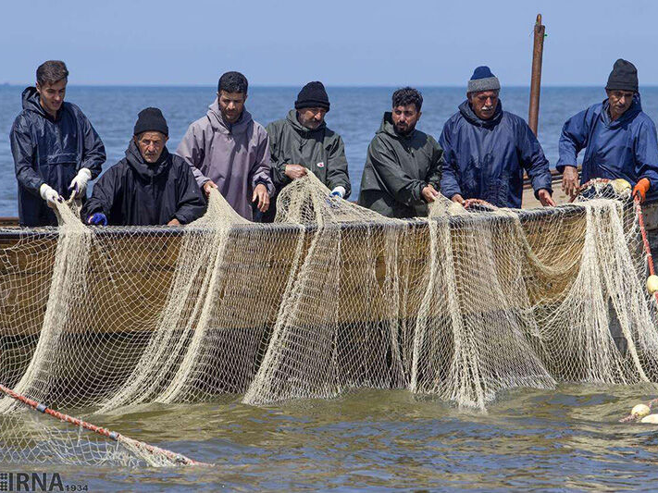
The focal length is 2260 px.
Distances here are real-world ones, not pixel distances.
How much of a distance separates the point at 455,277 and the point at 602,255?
1.33 meters

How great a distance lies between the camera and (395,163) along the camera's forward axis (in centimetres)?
1647

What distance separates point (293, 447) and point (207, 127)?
10.7 feet

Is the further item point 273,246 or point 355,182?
point 355,182

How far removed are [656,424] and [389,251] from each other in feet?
7.20

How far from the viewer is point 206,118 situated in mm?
16240

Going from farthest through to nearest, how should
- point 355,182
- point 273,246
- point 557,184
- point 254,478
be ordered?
point 355,182, point 557,184, point 273,246, point 254,478

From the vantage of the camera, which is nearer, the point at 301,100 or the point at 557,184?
the point at 301,100

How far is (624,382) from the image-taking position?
645 inches

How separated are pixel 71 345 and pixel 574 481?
11.5 ft

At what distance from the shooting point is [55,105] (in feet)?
50.2

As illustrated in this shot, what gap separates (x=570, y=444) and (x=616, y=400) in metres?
1.94

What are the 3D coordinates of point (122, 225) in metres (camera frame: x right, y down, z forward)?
(-1.41, -0.15, 15.45)

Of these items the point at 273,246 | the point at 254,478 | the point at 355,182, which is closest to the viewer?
the point at 254,478

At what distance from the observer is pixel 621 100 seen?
1633cm

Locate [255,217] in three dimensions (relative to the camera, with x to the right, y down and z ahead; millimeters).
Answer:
(-551, -216, 17035)

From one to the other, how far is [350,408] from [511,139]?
271cm

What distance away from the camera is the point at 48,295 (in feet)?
46.1

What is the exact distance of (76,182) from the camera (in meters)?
14.9

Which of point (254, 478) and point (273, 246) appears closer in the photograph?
point (254, 478)

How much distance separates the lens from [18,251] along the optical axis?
45.6ft

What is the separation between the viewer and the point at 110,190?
15.0 metres

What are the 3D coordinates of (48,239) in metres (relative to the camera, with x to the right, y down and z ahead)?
(-1.73, -0.05, 13.93)
